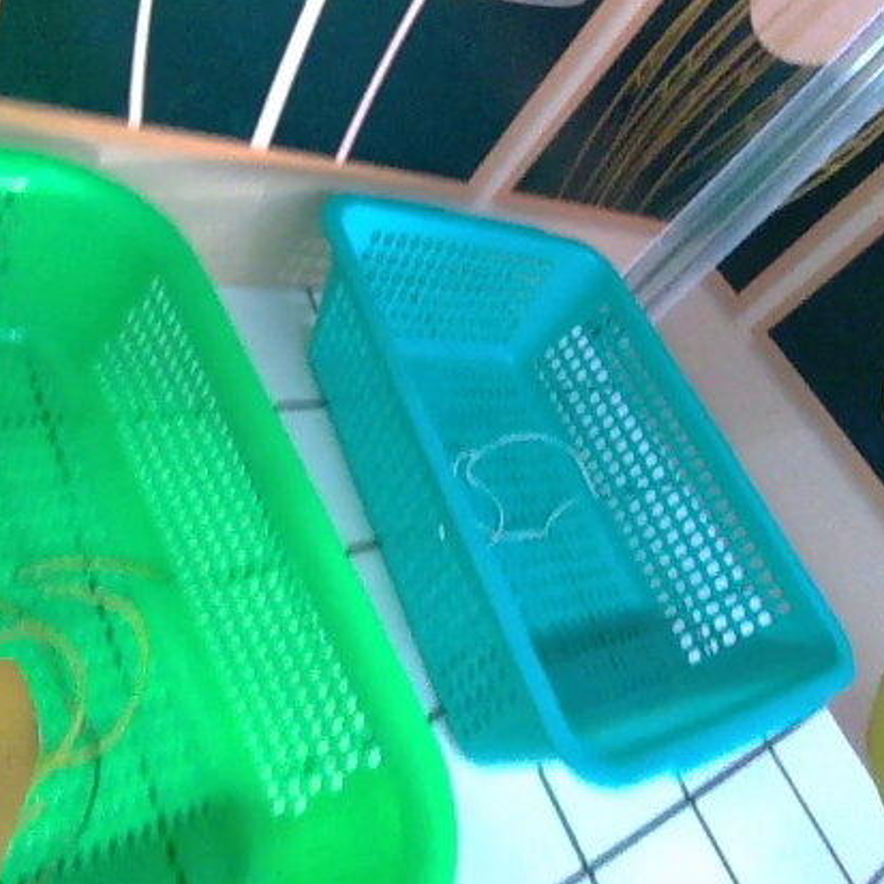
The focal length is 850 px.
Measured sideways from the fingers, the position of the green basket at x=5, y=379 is 8.5 in left.
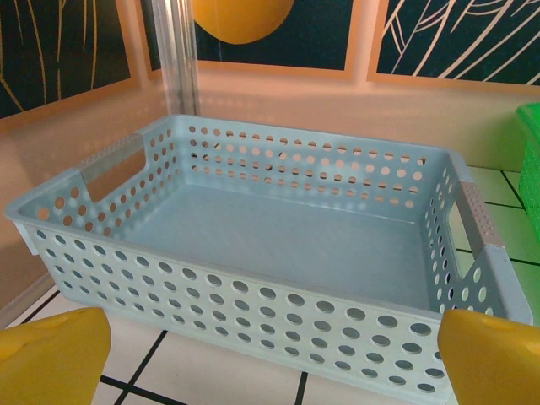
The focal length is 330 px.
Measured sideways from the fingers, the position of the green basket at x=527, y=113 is 11.1 in right.
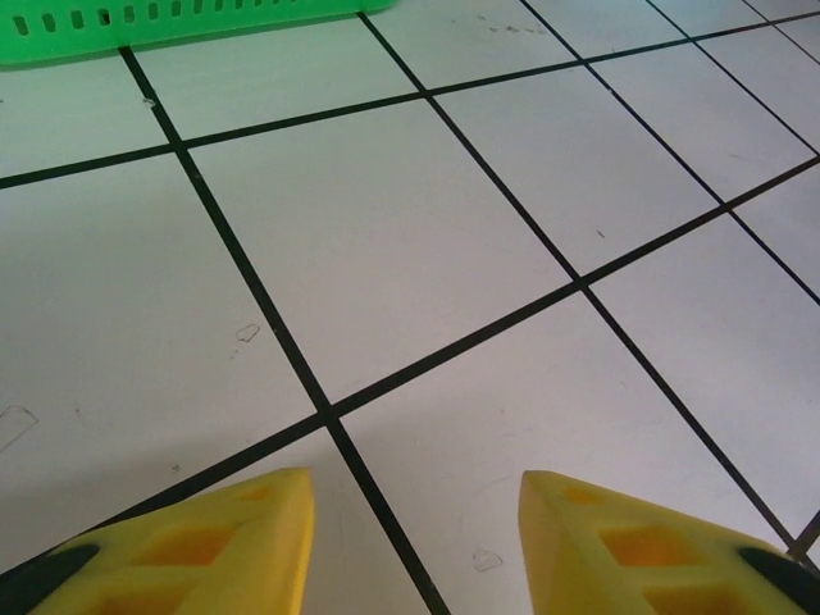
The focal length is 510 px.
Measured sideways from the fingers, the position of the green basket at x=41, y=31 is 4.3 in left.
